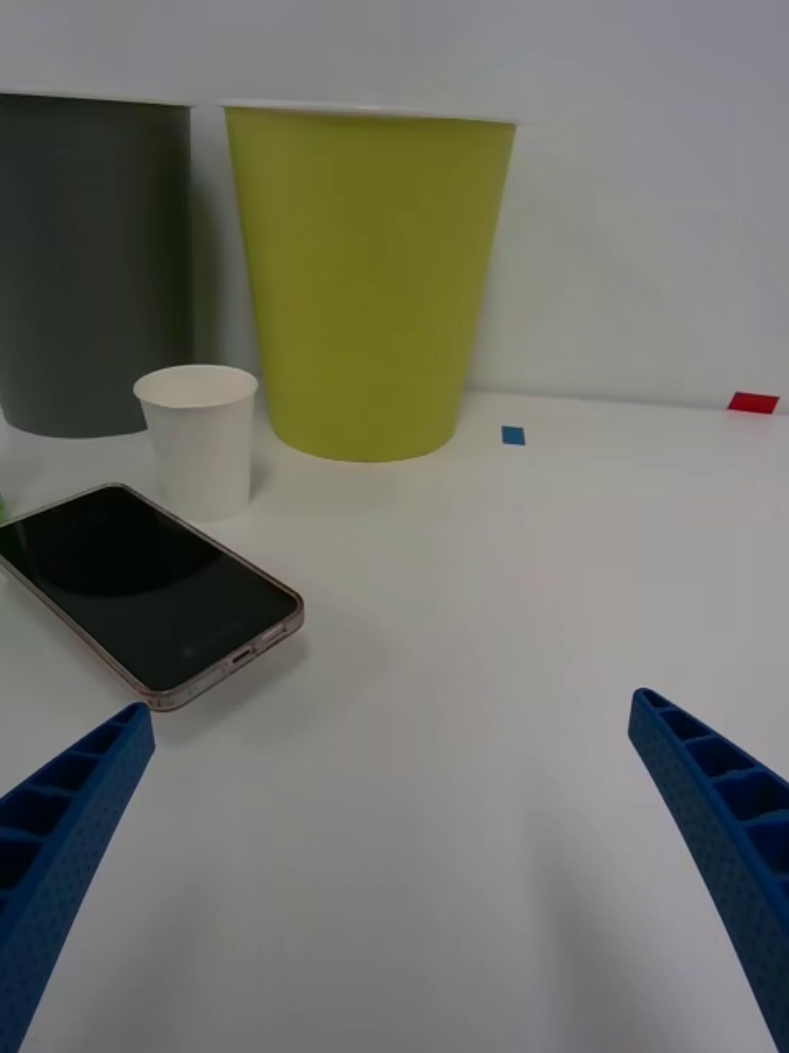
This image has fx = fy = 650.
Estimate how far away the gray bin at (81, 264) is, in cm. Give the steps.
Real size ≈ 22.8 cm
Edges: (97, 101), (97, 436)
Size in pixels = 436 - 101 = 335 px
Distance = focal length * real size / size in pixels = 650 * 22.8 / 335 = 44.2 cm
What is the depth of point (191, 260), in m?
0.522
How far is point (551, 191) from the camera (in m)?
0.539
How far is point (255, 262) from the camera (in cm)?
44.4
